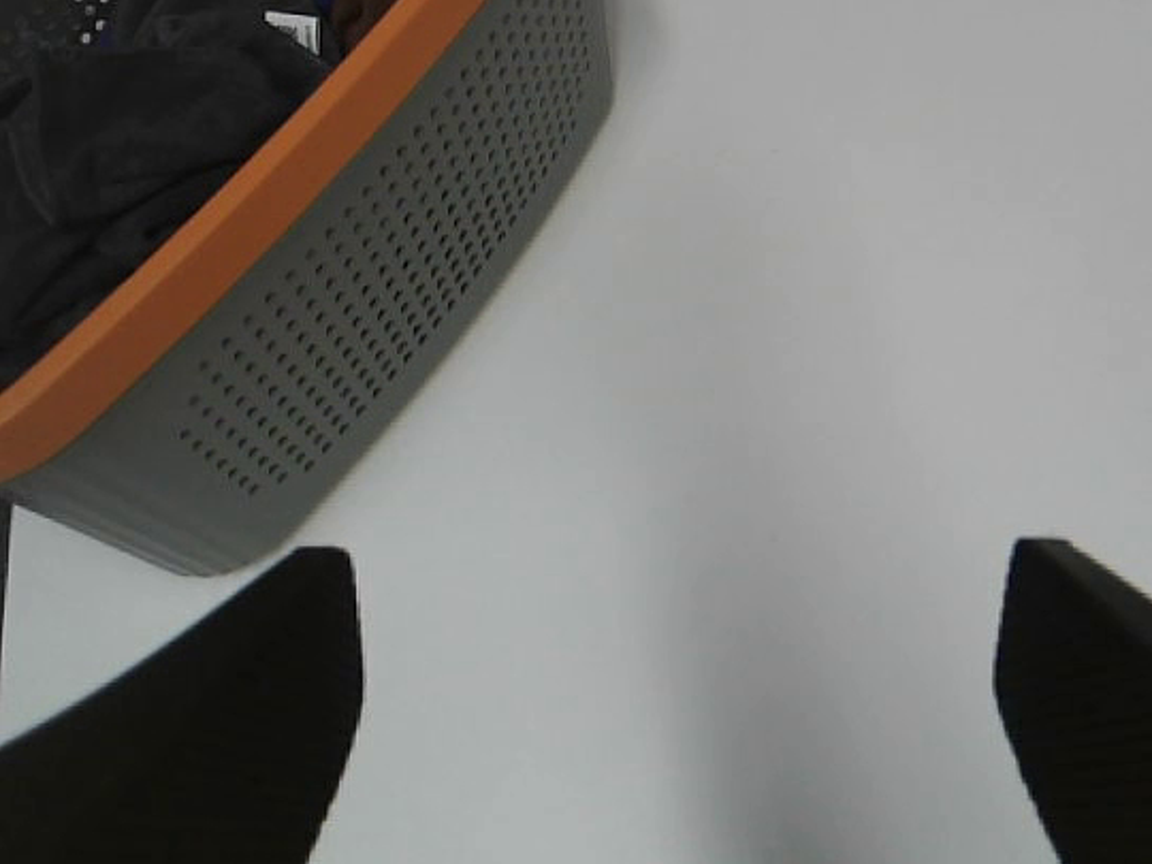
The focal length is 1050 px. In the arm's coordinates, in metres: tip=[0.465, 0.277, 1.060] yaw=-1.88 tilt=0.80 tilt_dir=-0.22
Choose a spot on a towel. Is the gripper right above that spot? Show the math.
Towel: pixel (116, 141)
Where the gripper would land: (730, 766)
Gap right in the image ≈ -0.240 m
Gap up in the image ≈ 0.227 m
Image right, in the arm's axes = (cos(yaw), sin(yaw)) = (cos(-1.88), sin(-1.88)) = (-0.304, -0.953)
Image up, in the arm's axes = (-sin(yaw), cos(yaw)) = (0.953, -0.304)
Move = gap right × image right + gap up × image up = -0.240 × (-0.304, -0.953) + 0.227 × (0.953, -0.304) = (0.289, 0.160) m
Goal = tip + move = (0.465, 0.277) + (0.289, 0.160) = (0.754, 0.437) m
Length of the move = √(0.289² + 0.160²) = 0.330 m
Lined up (within 0.02 m)? 0.330 ≥ 0.02, so no
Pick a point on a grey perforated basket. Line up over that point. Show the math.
Grey perforated basket: pixel (406, 240)
Where the gripper would land: (730, 766)
Gap right in the image ≈ -0.124 m
Gap up in the image ≈ 0.189 m
Image right, in the arm's axes = (cos(yaw), sin(yaw)) = (cos(-1.88), sin(-1.88)) = (-0.304, -0.953)
Image up, in the arm's axes = (-sin(yaw), cos(yaw)) = (0.953, -0.304)
Move = gap right × image right + gap up × image up = -0.124 × (-0.304, -0.953) + 0.189 × (0.953, -0.304) = (0.218, 0.061) m
Goal = tip + move = (0.465, 0.277) + (0.218, 0.061) = (0.683, 0.338) m
Length of the move = √(0.218² + 0.061²) = 0.226 m
Lined up before the move (within 0.02 m)? 0.226 ≥ 0.02, so no
